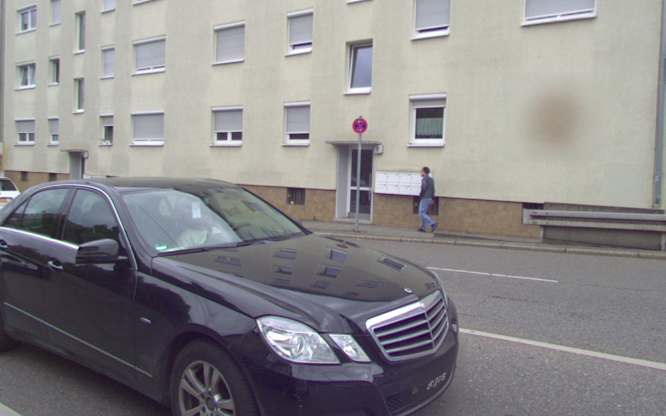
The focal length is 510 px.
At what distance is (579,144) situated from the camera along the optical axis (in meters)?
11.9

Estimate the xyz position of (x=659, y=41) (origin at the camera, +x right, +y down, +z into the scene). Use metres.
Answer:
(6.99, -3.48, 10.94)

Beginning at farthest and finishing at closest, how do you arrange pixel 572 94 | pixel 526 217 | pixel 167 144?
1. pixel 167 144
2. pixel 572 94
3. pixel 526 217

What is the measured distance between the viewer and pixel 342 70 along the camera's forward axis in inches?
606

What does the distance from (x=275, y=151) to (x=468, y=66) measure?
6817 mm

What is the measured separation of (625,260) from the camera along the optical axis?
8873 mm

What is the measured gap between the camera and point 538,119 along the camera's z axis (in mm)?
12526

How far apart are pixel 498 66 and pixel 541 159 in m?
2.51

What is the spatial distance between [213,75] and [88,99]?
8161mm

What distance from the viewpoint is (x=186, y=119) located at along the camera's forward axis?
19.3 metres

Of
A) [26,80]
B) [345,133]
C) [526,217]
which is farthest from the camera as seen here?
[26,80]

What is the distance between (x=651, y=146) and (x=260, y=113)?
11.3 meters

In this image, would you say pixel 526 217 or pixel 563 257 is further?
pixel 526 217

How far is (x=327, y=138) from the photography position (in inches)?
619

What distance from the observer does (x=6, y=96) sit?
1077 inches

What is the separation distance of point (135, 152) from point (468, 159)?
14.2m

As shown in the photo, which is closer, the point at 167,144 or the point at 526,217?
the point at 526,217

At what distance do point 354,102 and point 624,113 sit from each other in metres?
7.01

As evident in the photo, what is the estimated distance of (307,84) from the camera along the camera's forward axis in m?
16.1

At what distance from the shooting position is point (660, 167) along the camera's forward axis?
431 inches

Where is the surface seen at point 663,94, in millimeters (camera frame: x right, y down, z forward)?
(6963, -2327, 10828)

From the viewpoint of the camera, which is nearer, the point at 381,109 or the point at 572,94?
the point at 572,94

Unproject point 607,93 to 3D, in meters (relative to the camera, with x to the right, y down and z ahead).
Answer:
(6.17, -2.50, 11.52)
